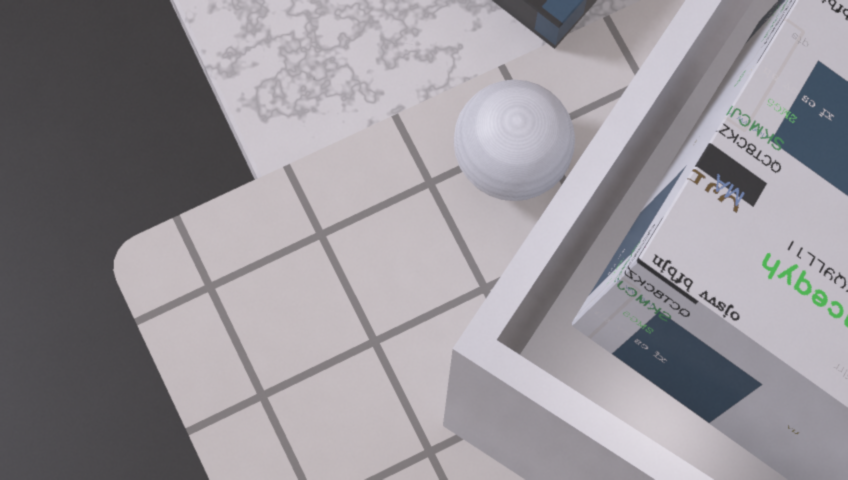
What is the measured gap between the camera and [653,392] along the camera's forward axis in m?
0.870

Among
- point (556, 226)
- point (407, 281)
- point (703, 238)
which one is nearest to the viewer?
point (703, 238)

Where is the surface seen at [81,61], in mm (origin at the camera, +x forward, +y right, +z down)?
(1833, -336, -175)

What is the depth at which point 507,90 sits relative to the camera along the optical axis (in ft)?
2.815

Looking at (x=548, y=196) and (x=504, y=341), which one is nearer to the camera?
(x=504, y=341)

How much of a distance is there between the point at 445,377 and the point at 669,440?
108 millimetres

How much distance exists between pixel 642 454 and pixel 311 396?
22.2 cm

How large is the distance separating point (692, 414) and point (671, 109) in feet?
0.467

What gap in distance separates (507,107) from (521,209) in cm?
6.5

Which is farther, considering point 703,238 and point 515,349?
point 515,349

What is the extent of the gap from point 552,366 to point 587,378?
17 millimetres

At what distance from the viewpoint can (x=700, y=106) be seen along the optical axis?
2.979 ft

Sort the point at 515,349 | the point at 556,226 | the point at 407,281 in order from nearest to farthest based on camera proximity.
the point at 556,226 → the point at 515,349 → the point at 407,281

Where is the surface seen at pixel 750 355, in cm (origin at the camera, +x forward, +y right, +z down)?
(66.0, 11.5, 4.1)

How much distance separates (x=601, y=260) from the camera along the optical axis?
887 mm

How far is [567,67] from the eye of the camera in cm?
91.6

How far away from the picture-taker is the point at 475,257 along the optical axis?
890 mm

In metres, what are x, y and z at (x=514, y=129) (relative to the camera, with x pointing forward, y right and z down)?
(0.847, 0.041, -0.050)

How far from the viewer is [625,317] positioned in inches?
26.91

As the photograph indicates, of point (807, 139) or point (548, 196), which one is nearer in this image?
point (807, 139)

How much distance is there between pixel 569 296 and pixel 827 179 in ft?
0.699

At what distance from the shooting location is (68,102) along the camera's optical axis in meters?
1.821

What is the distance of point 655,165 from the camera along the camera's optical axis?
0.900 metres
